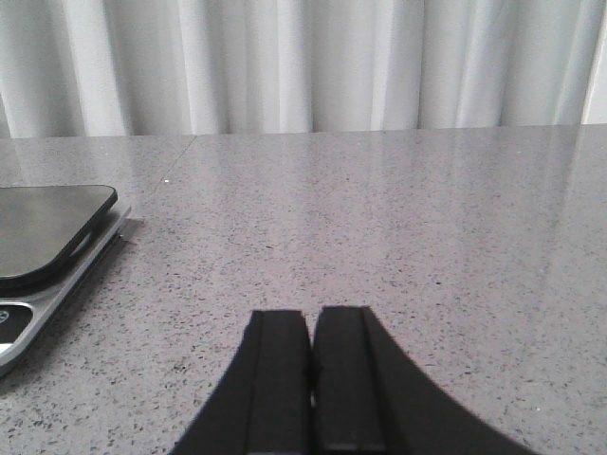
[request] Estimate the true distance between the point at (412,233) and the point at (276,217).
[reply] about 0.117 metres
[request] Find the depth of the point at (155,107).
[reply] about 0.696 metres
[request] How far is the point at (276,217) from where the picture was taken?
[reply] about 0.412 metres
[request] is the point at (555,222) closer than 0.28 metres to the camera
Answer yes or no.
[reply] no
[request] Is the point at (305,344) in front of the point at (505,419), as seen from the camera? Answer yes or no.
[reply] yes
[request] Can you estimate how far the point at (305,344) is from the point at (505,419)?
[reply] about 0.160 metres
